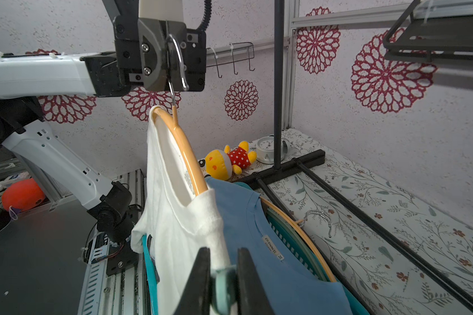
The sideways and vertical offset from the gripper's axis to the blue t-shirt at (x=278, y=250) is 0.091 m right and 0.197 m down.
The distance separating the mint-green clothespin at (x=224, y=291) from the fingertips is 0.021 m.
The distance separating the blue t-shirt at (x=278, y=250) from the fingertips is 0.269 m.
